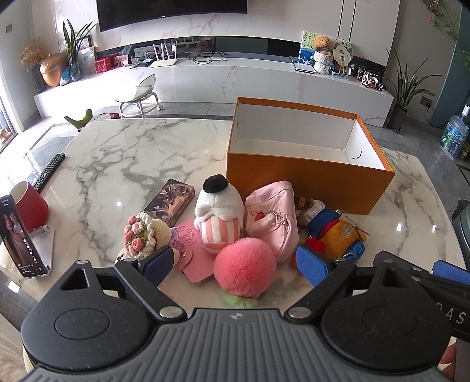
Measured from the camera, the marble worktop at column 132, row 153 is 50 centimetres away.
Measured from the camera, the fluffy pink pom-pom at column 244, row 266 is 25 centimetres away.
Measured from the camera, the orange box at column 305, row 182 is 34 centimetres away.
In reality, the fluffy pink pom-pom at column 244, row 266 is 8 centimetres wide.
